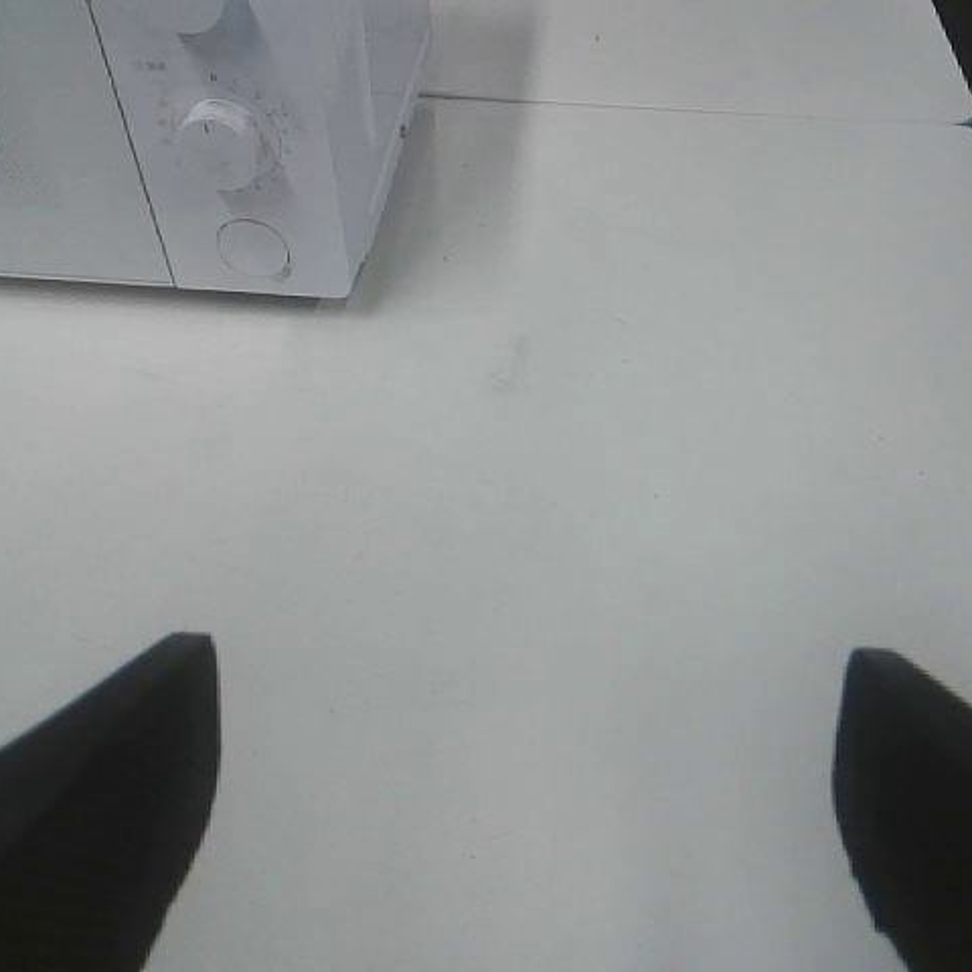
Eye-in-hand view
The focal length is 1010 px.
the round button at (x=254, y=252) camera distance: 50.9 cm
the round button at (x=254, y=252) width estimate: 3.5 cm
